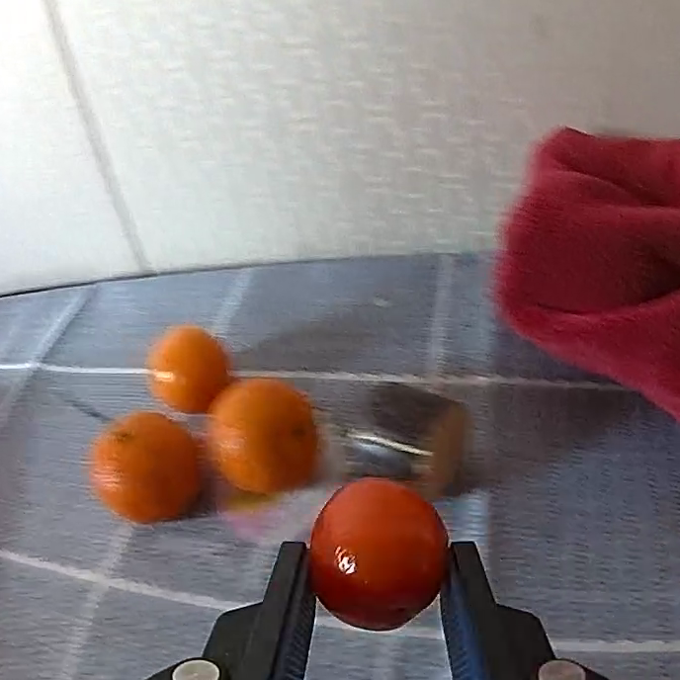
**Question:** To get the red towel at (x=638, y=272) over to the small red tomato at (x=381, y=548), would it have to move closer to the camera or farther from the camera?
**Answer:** closer

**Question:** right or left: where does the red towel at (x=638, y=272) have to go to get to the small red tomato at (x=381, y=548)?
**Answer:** left

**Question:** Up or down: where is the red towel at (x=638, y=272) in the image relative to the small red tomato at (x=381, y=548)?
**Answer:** up

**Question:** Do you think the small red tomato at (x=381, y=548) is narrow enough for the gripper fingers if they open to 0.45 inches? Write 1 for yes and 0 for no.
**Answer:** 0

